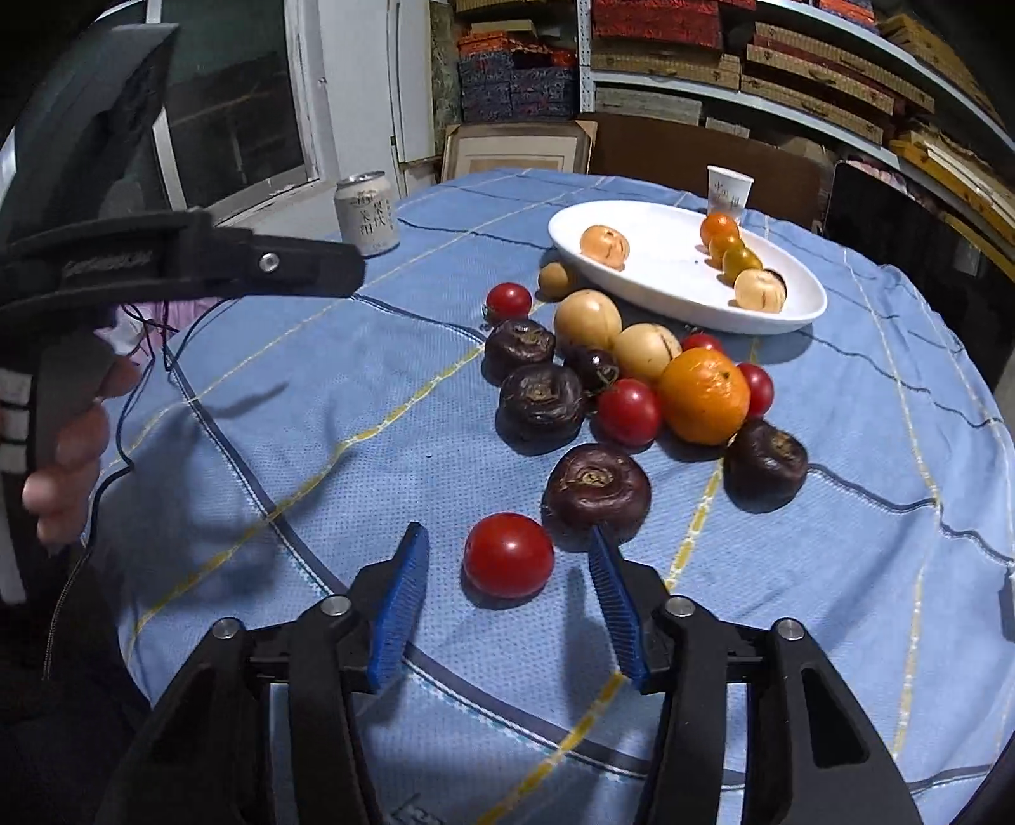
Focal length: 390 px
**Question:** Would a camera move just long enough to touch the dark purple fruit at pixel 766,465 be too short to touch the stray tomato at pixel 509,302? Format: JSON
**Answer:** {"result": "yes"}

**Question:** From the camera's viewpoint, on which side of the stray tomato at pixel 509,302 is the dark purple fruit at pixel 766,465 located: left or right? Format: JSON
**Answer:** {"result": "right"}

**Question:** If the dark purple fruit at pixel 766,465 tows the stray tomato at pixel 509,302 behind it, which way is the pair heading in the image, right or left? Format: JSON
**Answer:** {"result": "right"}

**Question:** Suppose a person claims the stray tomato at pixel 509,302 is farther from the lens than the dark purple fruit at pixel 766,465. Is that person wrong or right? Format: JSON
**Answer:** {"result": "right"}

